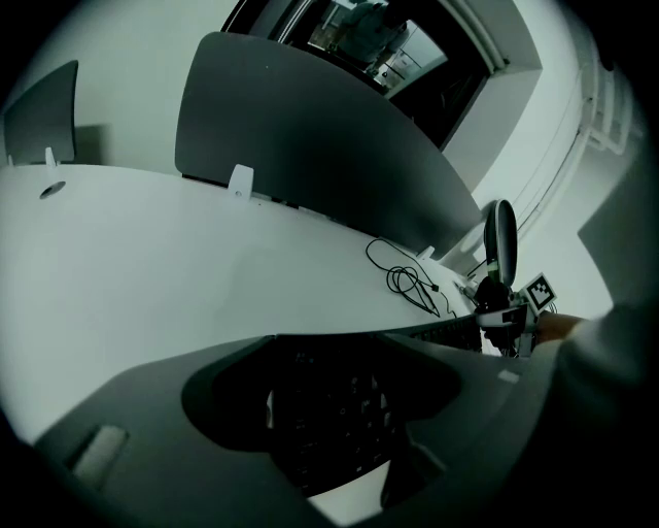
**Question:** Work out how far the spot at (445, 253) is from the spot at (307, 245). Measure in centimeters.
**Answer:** In the real scene, the spot at (445, 253) and the spot at (307, 245) are separated by 54.0 centimeters, point to point.

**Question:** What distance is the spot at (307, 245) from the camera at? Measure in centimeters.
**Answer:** Looking through the camera, the spot at (307, 245) is about 25.5 centimeters away.

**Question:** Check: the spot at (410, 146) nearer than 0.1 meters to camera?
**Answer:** no

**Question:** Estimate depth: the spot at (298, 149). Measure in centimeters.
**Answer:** The spot at (298, 149) has a depth from the camera of 22.1 centimeters.

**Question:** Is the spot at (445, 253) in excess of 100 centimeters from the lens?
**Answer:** no

